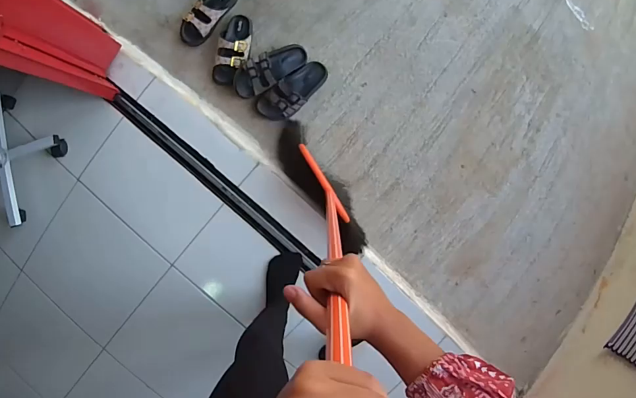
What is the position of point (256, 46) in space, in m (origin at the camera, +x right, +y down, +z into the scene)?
(-0.171, -0.465, 1.164)

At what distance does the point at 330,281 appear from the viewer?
363 mm

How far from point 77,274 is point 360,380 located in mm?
1180

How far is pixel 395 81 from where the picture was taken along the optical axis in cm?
125.2

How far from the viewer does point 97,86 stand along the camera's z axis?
38.64 inches

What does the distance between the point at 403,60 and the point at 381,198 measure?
45.4cm

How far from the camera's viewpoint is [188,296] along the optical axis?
111.7cm

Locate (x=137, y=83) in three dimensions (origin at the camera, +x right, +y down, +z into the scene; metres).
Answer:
(-0.510, -0.348, 1.065)

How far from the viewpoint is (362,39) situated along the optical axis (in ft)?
4.062

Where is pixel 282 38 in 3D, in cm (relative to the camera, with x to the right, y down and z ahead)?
(-9.4, -50.2, 120.3)

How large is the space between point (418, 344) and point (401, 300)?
0.825 metres

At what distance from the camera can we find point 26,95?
1029mm

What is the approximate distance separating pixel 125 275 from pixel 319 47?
93.0 centimetres

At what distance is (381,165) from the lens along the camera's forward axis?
1.239m

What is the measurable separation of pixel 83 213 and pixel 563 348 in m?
1.784

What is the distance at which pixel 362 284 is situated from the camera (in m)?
0.371

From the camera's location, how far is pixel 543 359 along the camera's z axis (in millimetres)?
1312
